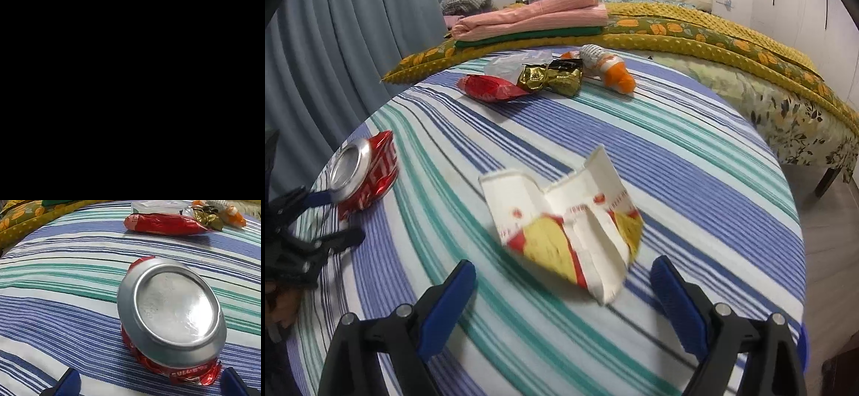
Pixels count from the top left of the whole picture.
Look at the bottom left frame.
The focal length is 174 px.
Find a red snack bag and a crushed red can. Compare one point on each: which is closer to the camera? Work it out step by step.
Red snack bag: at (166, 224), depth ≈ 21.2 cm
Crushed red can: at (171, 321), depth ≈ 8.4 cm
Comparison: 8.4 < 21.2
Closer: crushed red can
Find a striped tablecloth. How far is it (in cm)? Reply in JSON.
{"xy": [38, 310], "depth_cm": 15.0}
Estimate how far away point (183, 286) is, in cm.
9.4
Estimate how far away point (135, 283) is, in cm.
8.7
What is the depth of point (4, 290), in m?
0.17
